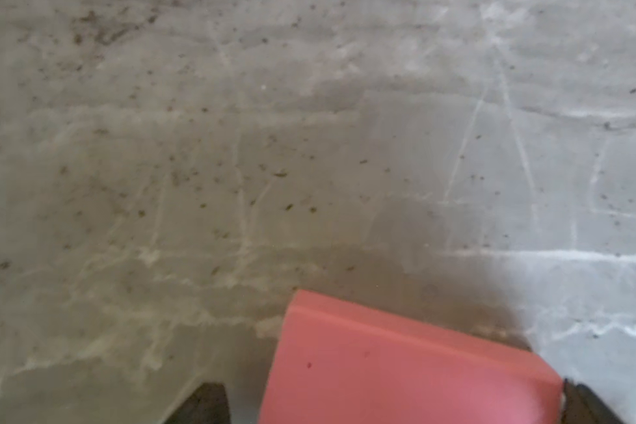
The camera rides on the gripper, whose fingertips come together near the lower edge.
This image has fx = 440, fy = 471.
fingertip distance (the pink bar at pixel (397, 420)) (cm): 1.2
